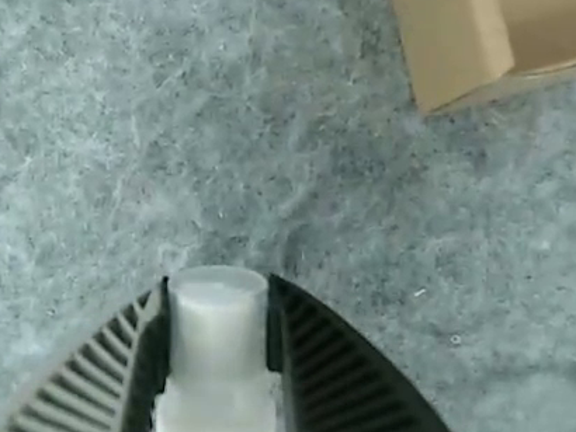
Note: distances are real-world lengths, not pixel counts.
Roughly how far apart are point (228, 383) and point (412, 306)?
0.066m

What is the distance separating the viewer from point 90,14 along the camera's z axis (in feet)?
0.553

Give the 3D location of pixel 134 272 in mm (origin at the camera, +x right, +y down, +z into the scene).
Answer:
(-42, 15, 170)

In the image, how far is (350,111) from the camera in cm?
17.2

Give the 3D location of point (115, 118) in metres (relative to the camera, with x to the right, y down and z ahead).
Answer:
(-0.046, -0.026, 0.169)

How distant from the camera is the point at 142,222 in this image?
17.0cm

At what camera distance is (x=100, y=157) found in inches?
6.65

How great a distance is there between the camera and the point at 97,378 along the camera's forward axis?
0.101 m

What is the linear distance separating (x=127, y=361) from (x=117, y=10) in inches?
4.05

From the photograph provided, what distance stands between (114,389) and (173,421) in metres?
0.033

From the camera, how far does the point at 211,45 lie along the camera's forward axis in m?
0.170

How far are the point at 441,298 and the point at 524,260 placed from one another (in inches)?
0.96

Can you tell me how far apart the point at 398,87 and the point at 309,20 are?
0.030m

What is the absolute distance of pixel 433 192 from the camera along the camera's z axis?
0.569ft

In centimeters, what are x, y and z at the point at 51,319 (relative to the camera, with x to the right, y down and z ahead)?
(-6.4, 2.8, 16.9)

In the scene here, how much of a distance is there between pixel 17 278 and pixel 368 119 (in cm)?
10.4

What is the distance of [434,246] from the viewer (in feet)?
0.569

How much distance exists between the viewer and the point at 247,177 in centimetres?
17.1
